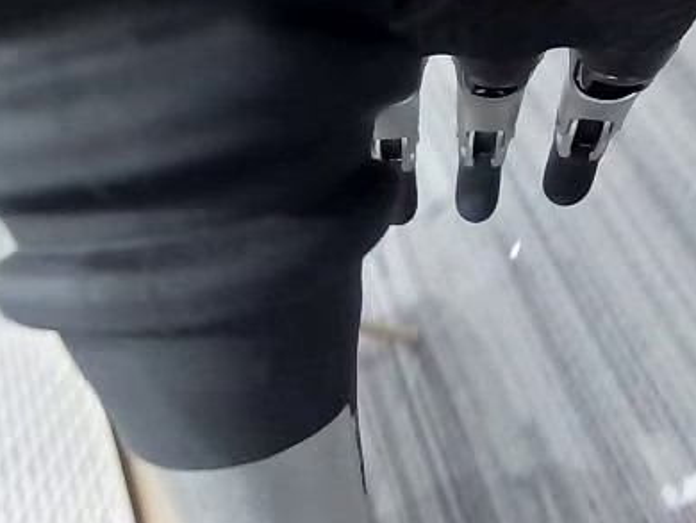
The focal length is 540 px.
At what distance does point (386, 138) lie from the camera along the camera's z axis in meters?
0.141

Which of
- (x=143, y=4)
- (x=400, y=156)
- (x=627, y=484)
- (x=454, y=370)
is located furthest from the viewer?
(x=454, y=370)

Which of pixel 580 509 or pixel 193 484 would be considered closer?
pixel 193 484

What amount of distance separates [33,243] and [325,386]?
33 millimetres

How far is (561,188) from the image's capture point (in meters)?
0.171

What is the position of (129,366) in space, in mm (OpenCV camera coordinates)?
(-23, 11, 58)

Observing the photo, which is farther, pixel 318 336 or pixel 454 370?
pixel 454 370

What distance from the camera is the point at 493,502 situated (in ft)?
2.091

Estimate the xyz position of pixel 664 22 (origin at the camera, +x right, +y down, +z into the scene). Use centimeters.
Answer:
(4.9, -3.7, 8.2)

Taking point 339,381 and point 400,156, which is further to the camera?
point 400,156

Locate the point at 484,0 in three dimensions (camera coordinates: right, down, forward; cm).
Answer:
(1.7, -3.1, 6.7)

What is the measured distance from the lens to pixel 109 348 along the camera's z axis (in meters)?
0.058

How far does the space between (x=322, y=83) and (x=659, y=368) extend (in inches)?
24.70

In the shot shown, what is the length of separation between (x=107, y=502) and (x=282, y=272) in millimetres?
416

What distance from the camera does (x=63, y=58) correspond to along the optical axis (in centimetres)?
4.8

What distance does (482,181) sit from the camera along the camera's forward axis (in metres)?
0.174

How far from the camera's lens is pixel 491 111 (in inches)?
5.86

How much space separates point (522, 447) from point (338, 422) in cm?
64.0

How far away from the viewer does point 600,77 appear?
117 mm

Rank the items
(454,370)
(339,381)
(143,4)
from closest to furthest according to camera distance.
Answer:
(143,4)
(339,381)
(454,370)

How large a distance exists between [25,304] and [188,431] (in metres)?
0.021

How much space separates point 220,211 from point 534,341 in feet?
2.178

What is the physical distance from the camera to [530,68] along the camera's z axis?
0.130m
